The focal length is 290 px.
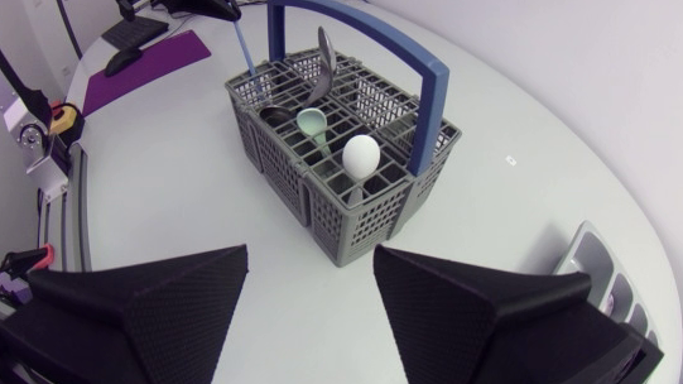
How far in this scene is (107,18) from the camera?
60.29 inches

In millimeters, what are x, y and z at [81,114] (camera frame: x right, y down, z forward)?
(-555, -162, 410)

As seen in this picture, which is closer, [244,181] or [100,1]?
[244,181]

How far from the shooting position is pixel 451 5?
603 mm

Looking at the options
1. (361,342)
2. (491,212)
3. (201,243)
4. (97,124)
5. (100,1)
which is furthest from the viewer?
(100,1)

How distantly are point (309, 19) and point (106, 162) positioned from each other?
2.073ft

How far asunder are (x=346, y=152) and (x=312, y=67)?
0.168 metres

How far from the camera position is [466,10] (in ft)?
1.893

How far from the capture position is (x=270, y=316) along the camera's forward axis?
263 mm

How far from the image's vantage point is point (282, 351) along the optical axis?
24.2 centimetres

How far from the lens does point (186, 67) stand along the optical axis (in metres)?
0.537

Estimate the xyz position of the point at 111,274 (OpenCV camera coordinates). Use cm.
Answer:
(-5.2, 2.0, 4.9)

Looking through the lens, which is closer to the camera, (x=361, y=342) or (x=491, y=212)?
(x=361, y=342)

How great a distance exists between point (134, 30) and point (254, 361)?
1.051 metres

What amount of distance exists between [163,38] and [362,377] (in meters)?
0.947

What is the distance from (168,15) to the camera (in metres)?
0.798

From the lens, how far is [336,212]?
0.226m

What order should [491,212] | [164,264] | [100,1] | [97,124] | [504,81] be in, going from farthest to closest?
1. [100,1]
2. [504,81]
3. [97,124]
4. [491,212]
5. [164,264]

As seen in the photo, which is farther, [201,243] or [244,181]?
[244,181]

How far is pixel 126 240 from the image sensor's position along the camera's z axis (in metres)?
0.291

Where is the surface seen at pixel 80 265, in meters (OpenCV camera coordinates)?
(-0.314, 0.098, 0.233)

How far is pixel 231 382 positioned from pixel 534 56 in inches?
30.97

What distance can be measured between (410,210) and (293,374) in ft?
0.665
